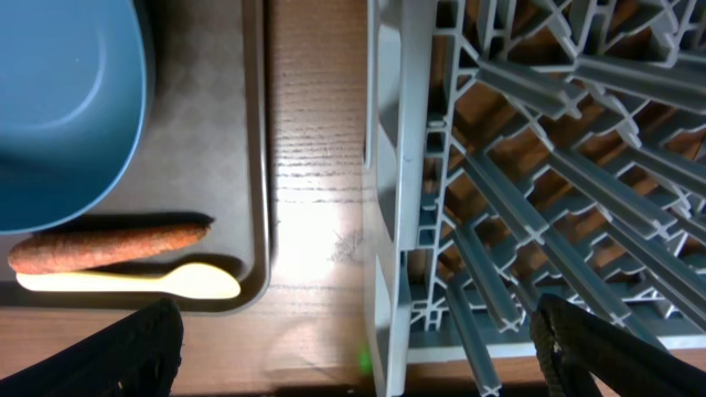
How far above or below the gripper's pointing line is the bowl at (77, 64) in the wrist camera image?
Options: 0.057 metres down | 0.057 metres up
0.057 metres up
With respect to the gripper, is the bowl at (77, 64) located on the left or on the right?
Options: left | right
left
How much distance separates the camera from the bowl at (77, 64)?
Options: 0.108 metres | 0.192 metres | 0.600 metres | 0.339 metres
0.192 metres
